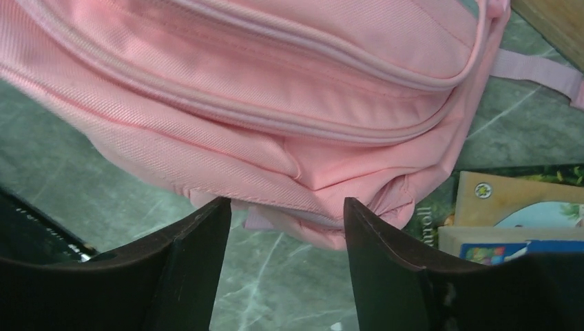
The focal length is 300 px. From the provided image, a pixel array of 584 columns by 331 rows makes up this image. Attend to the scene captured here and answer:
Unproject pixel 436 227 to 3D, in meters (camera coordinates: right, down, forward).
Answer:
(0.116, 0.052, 0.246)

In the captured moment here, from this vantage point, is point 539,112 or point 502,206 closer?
point 502,206

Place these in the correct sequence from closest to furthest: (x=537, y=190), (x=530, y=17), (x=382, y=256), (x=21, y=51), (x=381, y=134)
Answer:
(x=382, y=256) → (x=21, y=51) → (x=381, y=134) → (x=537, y=190) → (x=530, y=17)

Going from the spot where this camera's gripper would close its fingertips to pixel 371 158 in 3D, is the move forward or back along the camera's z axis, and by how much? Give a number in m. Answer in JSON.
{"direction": "forward", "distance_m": 0.052}

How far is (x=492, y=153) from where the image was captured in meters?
0.282

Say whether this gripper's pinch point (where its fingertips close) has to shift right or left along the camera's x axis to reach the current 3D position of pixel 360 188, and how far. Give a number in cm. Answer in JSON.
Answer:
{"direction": "right", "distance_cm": 4.7}

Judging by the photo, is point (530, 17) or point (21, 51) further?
point (530, 17)

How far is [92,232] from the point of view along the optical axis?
0.293m

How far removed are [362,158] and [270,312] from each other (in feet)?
0.598

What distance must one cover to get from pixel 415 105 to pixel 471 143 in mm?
120

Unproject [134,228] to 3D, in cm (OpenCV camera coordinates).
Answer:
(-16.0, 6.3, 29.2)

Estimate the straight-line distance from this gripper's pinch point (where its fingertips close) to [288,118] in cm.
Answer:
5.0

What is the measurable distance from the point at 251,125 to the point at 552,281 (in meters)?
0.150

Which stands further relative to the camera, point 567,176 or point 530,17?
point 530,17

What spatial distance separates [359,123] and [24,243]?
34.5 centimetres

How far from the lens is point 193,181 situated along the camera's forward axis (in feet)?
0.499

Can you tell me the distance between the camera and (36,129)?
29.7 cm

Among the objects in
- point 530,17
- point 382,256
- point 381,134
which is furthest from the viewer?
point 530,17

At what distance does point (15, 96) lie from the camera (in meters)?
0.298

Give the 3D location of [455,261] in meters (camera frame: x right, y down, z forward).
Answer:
(0.038, 0.023, 0.072)

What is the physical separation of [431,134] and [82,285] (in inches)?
8.26

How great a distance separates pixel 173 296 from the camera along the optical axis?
82 millimetres

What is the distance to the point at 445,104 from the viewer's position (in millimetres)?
210

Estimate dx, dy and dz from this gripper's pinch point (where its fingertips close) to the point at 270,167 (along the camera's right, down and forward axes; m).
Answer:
(-0.010, -0.016, 0.025)

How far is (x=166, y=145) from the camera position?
147mm

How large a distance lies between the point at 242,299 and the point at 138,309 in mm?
244

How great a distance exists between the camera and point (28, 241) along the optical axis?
29.4cm
